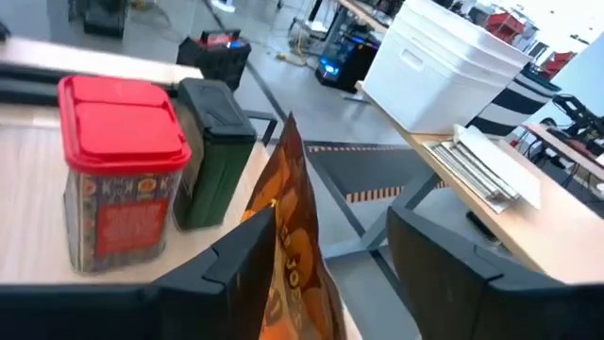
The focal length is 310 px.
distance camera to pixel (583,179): 2.02 m.
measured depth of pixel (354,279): 1.39 m.
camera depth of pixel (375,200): 1.95 m.
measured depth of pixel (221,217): 0.21 m.
